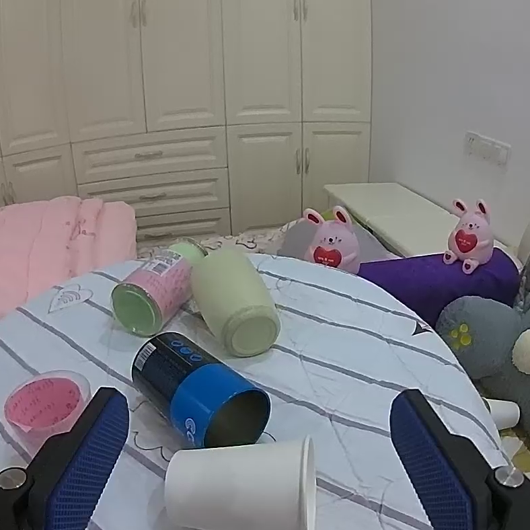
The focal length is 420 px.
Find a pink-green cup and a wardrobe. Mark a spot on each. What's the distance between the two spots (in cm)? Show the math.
Pink-green cup: at (150, 293), depth ≈ 42.1 cm
Wardrobe: at (144, 49), depth ≈ 169.9 cm
Offset across the image ≈ 122.0 cm
Depth offset = 169.9 - 42.1 = 127.8 cm
Distance = sqrt(offset across the image^2 + depth offset^2) = sqrt(122.0^2 + 127.8^2) = 176.7 cm
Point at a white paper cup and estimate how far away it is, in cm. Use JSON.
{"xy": [241, 491], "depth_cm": 21.2}
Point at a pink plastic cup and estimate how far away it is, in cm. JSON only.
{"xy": [46, 408], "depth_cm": 29.3}
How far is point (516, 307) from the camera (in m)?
0.858
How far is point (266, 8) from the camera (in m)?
1.706
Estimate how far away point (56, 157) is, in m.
1.843
